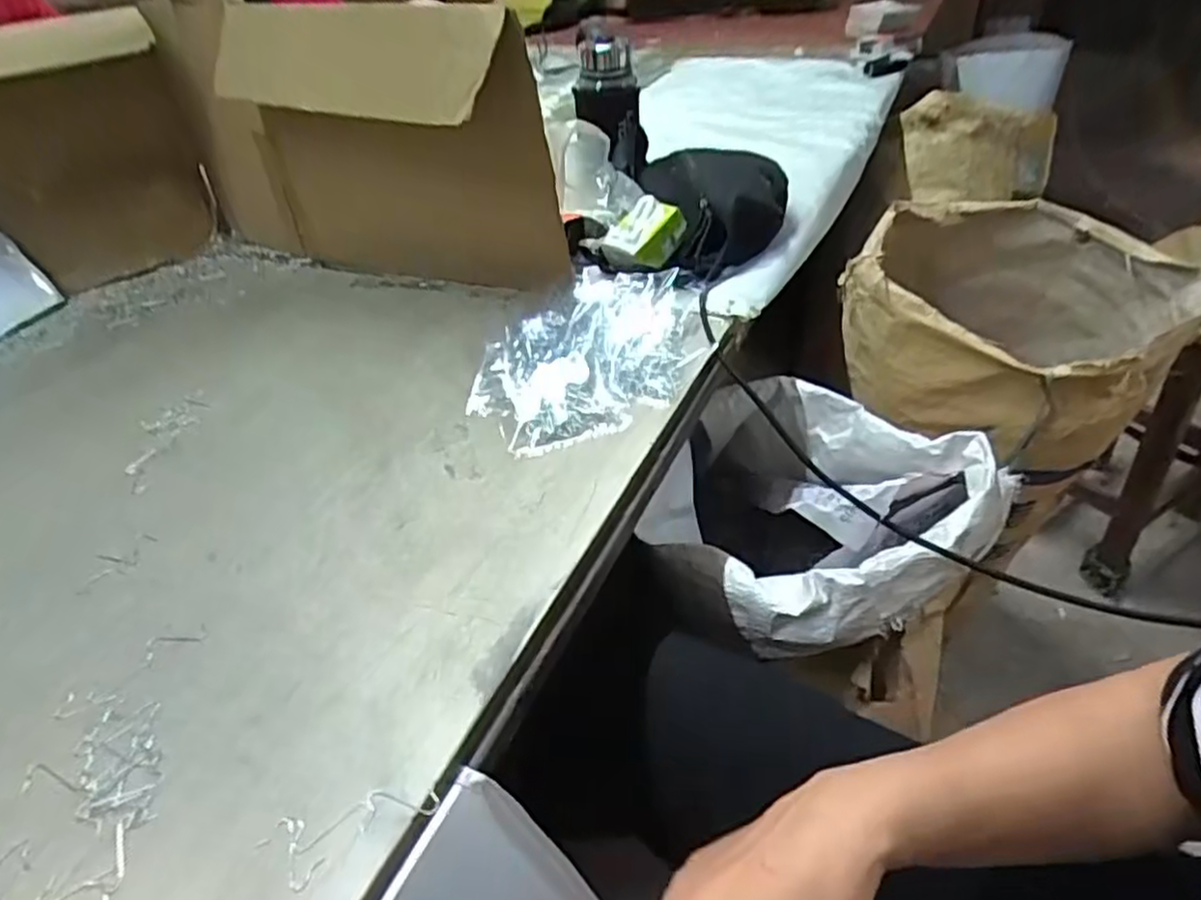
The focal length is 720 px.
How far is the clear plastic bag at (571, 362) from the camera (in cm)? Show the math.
Endpoints: (501, 435), (692, 291)
Actual size ≈ 20.1 cm
Apparent size = √((692 - 501)² + (435 - 291)²) = 239 px
Depth = focal length × actual size / apparent size = 720 × 20.1 / 239 = 60.6 cm
